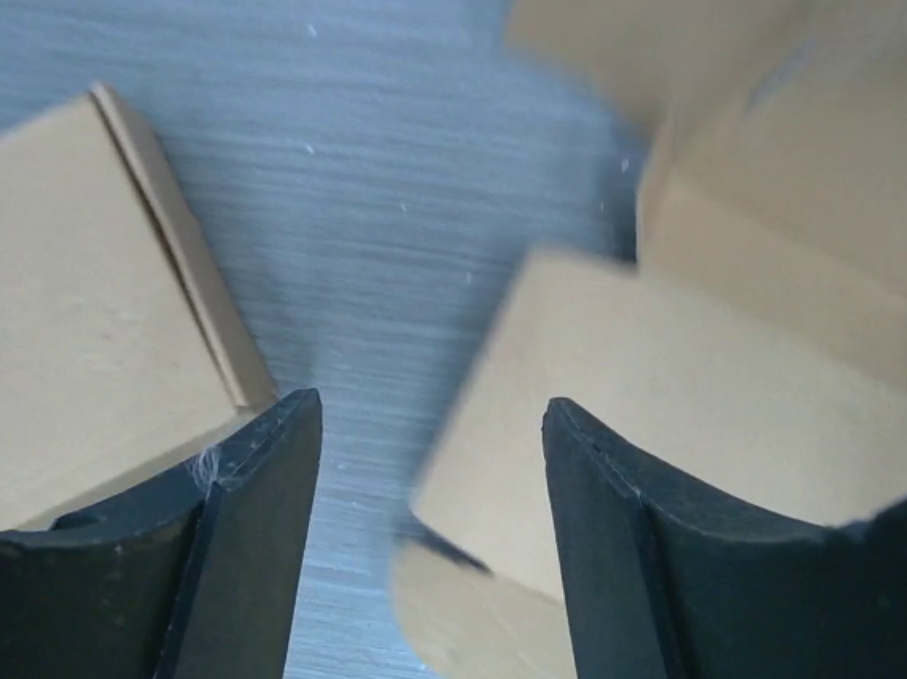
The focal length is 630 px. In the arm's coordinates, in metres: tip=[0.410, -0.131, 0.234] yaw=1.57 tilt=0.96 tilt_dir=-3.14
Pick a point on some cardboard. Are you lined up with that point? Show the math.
Cardboard: pixel (93, 358)
Where the gripper would land if lowered vertically: (429, 389)
Offset right in the image ≈ -0.167 m
Offset up in the image ≈ 0.015 m
Image right, in the arm's axes = (cos(yaw), sin(yaw)) = (cos(1.57), sin(1.57)) = (0.001, 1.000)
Image up, in the arm's axes = (-sin(yaw), cos(yaw)) = (-1.000, 0.001)
Move = offset right · image right + offset up · image up = -0.167 · (0.001, 1.000) + 0.015 · (-1.000, 0.001) = (-0.015, -0.167) m
New position = tip + move = (0.410, -0.131) + (-0.015, -0.167) = (0.395, -0.298) m
Length of the move = √((-0.015)² + (-0.167)²) = 0.168 m
Lined up (within 0.02 m)? 0.168 ≥ 0.02, so no
